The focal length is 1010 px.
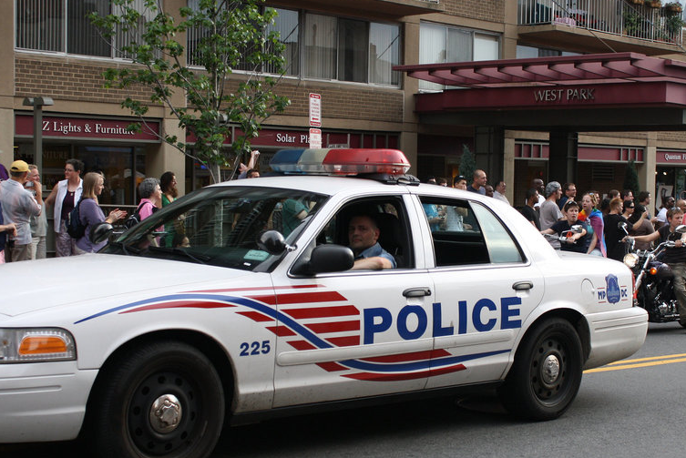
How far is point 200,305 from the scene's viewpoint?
17.7 ft

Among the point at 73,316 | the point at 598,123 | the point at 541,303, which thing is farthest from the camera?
the point at 598,123

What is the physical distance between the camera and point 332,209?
6236mm

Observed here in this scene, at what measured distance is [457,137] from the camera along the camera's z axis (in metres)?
27.5

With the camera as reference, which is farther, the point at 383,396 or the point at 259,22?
the point at 259,22

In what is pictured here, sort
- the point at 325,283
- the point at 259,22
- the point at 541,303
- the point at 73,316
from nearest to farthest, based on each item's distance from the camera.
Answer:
1. the point at 73,316
2. the point at 325,283
3. the point at 541,303
4. the point at 259,22

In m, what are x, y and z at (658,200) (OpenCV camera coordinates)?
(10.97, -0.99, 34.76)

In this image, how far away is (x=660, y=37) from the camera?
3133cm

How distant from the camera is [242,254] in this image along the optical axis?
235 inches

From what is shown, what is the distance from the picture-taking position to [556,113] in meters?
24.5

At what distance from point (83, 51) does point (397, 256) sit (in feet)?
49.6

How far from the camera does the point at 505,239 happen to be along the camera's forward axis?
7.10m

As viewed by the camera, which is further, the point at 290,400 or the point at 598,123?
the point at 598,123

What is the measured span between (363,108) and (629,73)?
254 inches

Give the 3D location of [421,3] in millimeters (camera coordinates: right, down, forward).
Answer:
(1878, -5400, 24293)

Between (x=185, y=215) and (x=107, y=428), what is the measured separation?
6.19 ft

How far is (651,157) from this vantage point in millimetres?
32897

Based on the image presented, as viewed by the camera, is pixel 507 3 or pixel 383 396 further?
pixel 507 3

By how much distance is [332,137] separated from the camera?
24542 millimetres

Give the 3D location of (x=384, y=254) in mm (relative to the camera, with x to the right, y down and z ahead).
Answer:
(270, 164, 6496)

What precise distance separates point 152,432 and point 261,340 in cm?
77

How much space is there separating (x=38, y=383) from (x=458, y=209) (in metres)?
3.19

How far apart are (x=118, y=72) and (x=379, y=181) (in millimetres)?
10458
